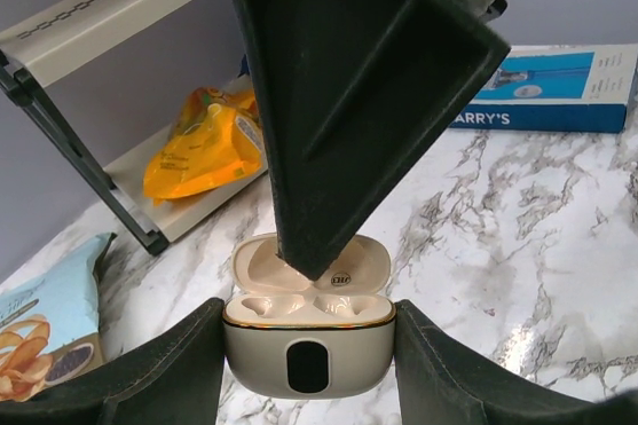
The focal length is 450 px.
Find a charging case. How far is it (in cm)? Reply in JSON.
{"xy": [306, 338], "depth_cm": 12.8}
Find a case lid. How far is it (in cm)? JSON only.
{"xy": [362, 267], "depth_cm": 15.8}
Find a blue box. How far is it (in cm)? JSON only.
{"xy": [562, 88], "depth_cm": 46.3}
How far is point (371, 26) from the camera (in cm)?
10.7
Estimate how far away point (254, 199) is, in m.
0.553
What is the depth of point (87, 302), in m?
0.439
